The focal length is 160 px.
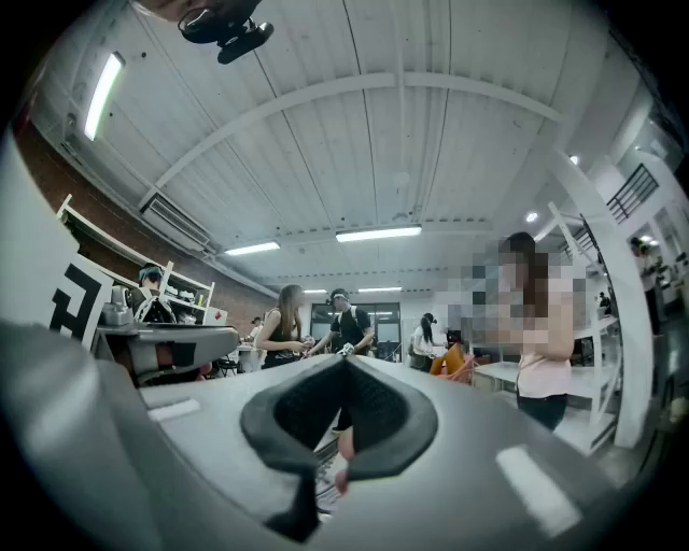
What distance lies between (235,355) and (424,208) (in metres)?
4.97

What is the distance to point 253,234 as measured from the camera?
9.202 ft

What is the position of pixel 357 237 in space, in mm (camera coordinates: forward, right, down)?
(2243, 157, -534)

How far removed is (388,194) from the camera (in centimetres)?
195.0

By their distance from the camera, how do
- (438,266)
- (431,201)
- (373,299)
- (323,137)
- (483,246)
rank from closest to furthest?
1. (323,137)
2. (431,201)
3. (483,246)
4. (438,266)
5. (373,299)

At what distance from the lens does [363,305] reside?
18.793ft

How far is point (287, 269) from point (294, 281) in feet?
2.46

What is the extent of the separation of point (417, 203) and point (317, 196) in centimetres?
138.4

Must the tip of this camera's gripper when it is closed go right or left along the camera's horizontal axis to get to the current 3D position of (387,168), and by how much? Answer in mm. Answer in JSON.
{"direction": "right", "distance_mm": 461}

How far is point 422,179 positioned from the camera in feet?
5.51

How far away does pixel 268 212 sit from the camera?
7.521 ft

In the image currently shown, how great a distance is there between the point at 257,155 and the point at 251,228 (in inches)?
59.39

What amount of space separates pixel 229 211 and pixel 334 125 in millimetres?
2094

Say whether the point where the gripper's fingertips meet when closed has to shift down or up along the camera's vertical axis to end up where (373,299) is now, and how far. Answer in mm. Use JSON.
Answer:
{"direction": "down", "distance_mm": 836}

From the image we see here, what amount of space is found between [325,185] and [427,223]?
5.460ft

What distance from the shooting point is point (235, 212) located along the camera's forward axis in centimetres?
223.8

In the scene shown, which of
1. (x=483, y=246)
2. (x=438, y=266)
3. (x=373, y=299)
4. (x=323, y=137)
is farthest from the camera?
(x=373, y=299)

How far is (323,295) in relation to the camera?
5488mm

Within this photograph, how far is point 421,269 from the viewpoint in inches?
155.21

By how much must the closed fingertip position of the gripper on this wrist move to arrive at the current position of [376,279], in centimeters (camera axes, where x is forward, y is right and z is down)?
(449.5, 85.4, 6.9)

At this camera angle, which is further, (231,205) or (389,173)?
(231,205)

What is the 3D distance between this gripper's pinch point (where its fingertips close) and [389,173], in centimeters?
205.6

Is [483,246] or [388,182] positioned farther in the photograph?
[483,246]

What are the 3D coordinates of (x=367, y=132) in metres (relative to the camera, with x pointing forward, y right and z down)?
(1.255, 0.200, -1.371)

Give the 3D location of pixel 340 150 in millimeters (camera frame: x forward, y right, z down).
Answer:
(1440, -64, -1304)

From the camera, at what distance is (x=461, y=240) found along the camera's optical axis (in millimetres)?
2690

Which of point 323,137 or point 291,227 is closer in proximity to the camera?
point 323,137
